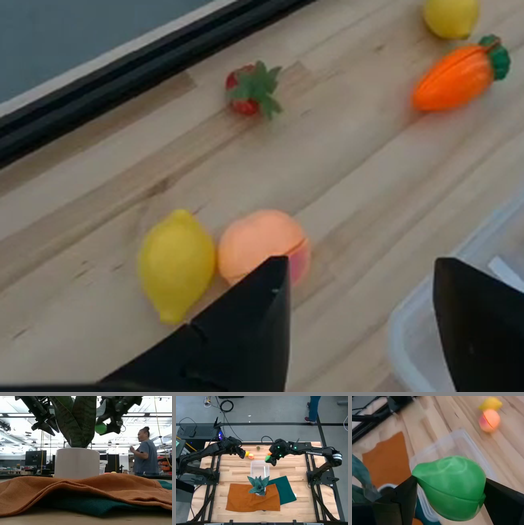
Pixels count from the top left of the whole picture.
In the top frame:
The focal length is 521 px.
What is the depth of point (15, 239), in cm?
30.2
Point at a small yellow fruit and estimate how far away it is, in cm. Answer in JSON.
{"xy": [451, 8], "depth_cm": 40.9}
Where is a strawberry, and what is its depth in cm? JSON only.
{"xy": [254, 87], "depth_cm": 34.7}
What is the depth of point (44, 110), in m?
0.323
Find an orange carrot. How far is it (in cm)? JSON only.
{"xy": [459, 74], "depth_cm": 38.2}
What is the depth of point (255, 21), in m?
0.391
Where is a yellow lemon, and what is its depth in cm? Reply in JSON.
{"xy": [177, 266], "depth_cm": 28.0}
